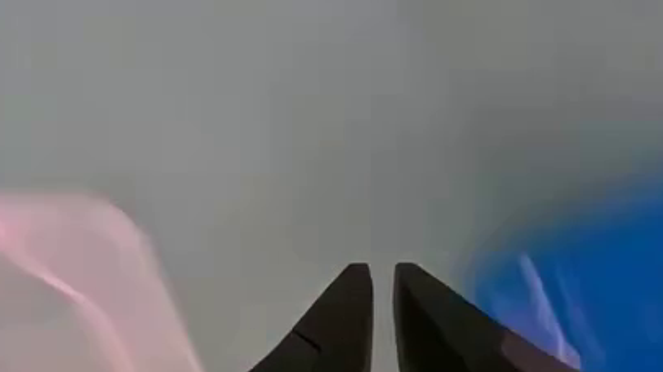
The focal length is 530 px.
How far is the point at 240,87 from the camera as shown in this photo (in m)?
0.190

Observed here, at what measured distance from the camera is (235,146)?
0.192 m

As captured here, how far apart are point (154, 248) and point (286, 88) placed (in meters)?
0.076

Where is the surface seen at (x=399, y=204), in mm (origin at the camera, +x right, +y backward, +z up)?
(24, -190, -7)

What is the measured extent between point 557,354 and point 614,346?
0.067ft

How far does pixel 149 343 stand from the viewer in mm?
197

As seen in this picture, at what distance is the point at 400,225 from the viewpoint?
7.50 inches

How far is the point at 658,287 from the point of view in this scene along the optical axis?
7.29 inches

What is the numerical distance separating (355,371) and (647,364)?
172mm

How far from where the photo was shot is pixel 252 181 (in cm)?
19.2

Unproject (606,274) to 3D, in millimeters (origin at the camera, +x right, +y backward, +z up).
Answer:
(98, -186, -32)

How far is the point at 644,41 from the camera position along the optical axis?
183mm

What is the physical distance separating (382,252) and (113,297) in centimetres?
10.1

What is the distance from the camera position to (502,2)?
7.27 inches

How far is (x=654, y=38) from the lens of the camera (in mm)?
183

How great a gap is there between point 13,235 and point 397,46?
15.6cm

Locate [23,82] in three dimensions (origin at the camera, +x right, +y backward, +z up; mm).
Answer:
(-111, -194, 37)

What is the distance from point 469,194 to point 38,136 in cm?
15.7
